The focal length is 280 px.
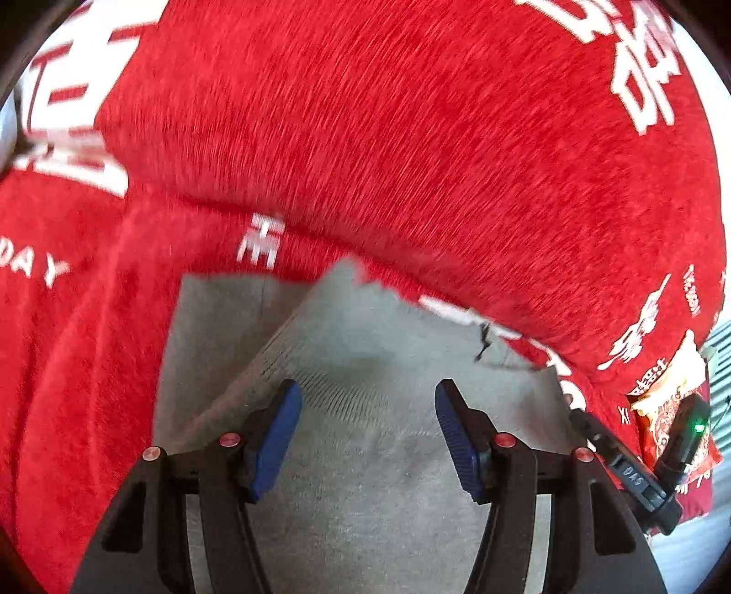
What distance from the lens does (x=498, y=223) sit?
18.4 cm

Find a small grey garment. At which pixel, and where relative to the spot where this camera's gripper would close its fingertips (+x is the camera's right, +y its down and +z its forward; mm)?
(366,329), offset (-1, -22, 77)

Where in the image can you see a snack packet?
(671, 401)

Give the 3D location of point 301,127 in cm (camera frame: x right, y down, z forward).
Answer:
(-3.9, -10.8, 13.5)

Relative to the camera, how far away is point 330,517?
0.114m

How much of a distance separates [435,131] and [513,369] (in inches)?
9.47

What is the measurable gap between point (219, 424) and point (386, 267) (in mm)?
187

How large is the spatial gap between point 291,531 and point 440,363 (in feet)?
0.560

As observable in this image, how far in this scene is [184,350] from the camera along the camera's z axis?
12.9 cm

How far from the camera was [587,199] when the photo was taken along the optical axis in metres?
0.169

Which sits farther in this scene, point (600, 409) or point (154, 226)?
point (600, 409)

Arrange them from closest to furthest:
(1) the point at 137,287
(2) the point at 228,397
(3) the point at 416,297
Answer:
(2) the point at 228,397
(1) the point at 137,287
(3) the point at 416,297

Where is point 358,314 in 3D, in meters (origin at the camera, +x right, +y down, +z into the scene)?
(-0.007, 0.001, 0.210)

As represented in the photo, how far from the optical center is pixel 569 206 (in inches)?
6.84

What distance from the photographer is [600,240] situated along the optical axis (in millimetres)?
193

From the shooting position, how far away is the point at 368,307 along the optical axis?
0.222m

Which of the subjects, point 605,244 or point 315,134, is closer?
point 315,134

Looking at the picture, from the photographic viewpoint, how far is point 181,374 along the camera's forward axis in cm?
12.1

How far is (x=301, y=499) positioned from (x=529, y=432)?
21.4 centimetres
